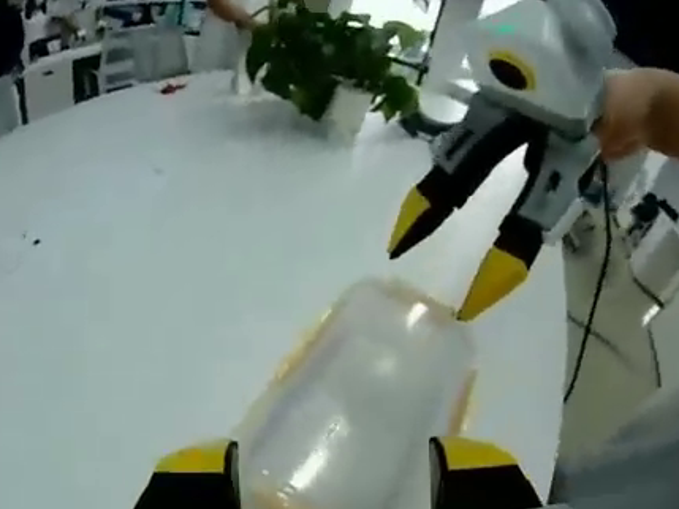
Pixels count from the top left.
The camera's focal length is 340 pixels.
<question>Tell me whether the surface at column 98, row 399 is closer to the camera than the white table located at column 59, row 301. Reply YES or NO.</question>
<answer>YES</answer>
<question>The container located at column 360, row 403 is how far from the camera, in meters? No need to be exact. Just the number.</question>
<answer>0.24</answer>
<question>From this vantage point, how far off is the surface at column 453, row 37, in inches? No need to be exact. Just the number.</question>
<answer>164</answer>
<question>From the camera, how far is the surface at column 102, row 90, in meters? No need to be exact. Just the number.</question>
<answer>1.95</answer>
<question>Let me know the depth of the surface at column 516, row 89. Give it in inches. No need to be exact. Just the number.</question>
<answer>6</answer>
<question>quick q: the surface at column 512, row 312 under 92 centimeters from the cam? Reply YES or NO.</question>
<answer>YES</answer>
